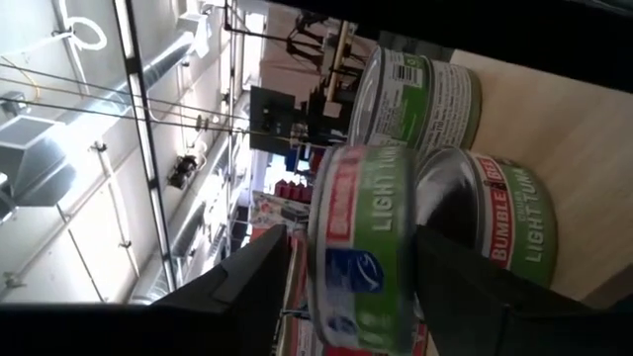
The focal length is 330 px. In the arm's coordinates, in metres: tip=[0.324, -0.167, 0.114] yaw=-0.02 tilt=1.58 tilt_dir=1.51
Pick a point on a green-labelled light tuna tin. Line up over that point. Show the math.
Green-labelled light tuna tin: pixel (357, 242)
Going straight down, the gripper lands at: (569, 268)
Error right in the picture ≈ 0.004 m
Error up in the picture ≈ -0.014 m (as if seen from straight overhead; perspective puts the point's pixel above the landing spot)
Picture right, in the arm's axes = (cos(yaw), sin(yaw)) = (cos(-0.02), sin(-0.02)) = (1.000, -0.020)
Picture up, in the arm's axes = (-sin(yaw), cos(yaw)) = (0.020, 1.000)
Move = error right × picture right + error up × picture up = 0.004 × (1.000, -0.020) + (-0.014) × (0.020, 1.000) = (0.004, -0.014) m
Goal = tip + move = (0.324, -0.167) + (0.004, -0.014) = (0.328, -0.181) m
Distance to move = √(0.004² + (-0.014)²) = 0.015 m
Lined up already (within 0.02 m)? 0.015 < 0.02, so yes
